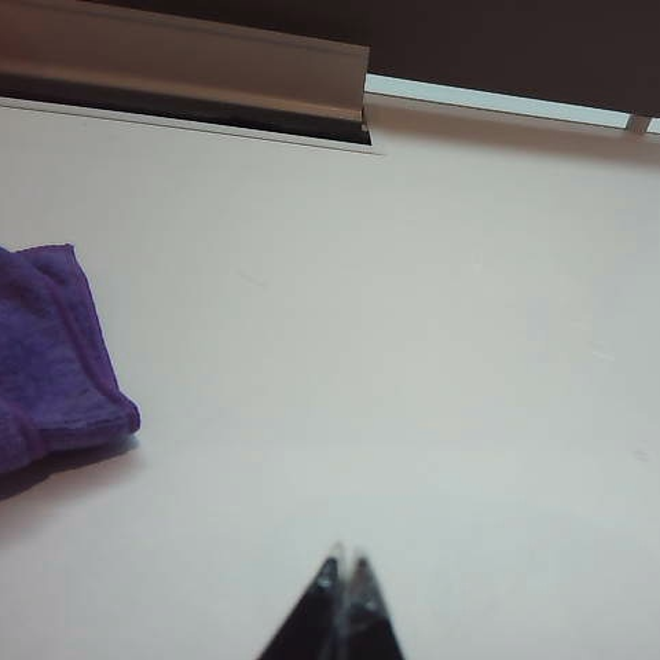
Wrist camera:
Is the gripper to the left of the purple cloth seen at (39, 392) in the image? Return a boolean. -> false
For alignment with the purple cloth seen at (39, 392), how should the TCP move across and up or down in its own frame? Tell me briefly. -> Move the gripper 0.140m left and 0.064m down.
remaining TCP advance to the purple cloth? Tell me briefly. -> 0.143m from the fingertips.
